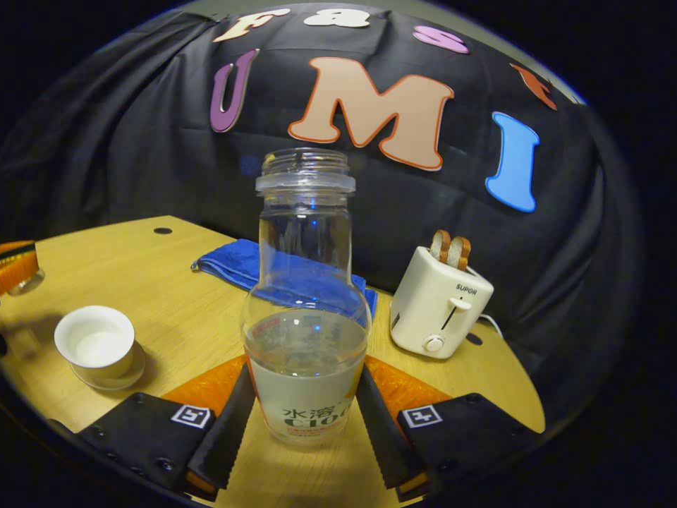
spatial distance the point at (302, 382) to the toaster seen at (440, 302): 26.9 centimeters
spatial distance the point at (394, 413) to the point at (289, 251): 9.2 centimeters
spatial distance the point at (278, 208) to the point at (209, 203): 62.8 centimeters
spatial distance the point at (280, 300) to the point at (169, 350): 22.1 centimeters
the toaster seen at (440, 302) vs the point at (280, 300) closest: the point at (280, 300)
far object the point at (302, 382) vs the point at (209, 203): the point at (209, 203)
